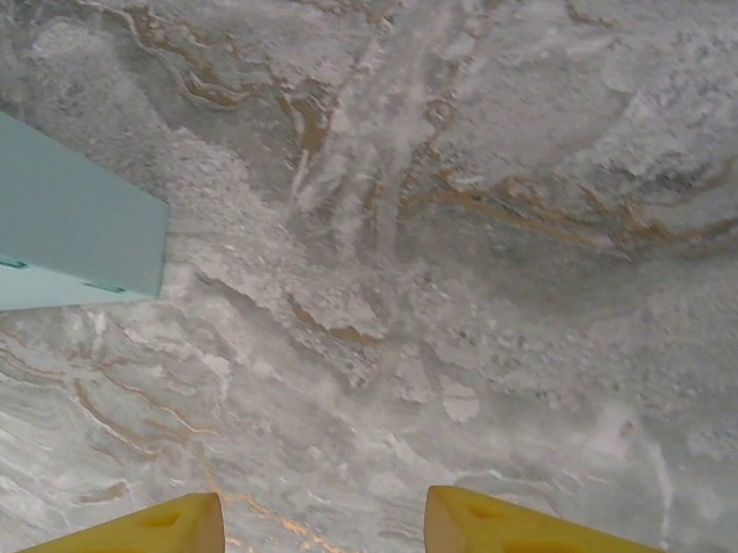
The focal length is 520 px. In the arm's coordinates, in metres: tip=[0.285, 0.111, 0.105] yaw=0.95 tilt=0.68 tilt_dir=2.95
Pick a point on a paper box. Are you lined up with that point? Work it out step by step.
Paper box: at (19, 219)
Where the gripper would land, going straight down: (406, 461)
Error right in the picture ≈ -0.096 m
Error up in the picture ≈ 0.074 m
Picture right, in the arm's axes = (cos(yaw), sin(yaw)) = (cos(0.95), sin(0.95)) = (0.582, 0.813)
Picture up, in the arm's axes = (-sin(yaw), cos(yaw)) = (-0.813, 0.582)
Move = error right · picture right + error up · picture up = -0.096 · (0.582, 0.813) + 0.074 · (-0.813, 0.582) = (-0.116, -0.035) m
Target = tip + move = (0.285, 0.111) + (-0.116, -0.035) = (0.169, 0.076) m
Length of the move = √((-0.116)² + (-0.035)²) = 0.121 m
Lined up (within 0.02 m)? 0.121 ≥ 0.02, so no
